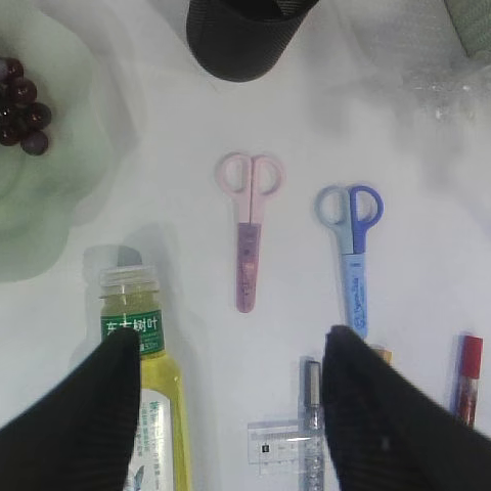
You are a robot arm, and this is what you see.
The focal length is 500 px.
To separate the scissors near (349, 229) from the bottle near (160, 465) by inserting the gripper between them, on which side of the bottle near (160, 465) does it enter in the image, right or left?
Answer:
right
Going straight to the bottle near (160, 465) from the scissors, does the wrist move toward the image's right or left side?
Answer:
left
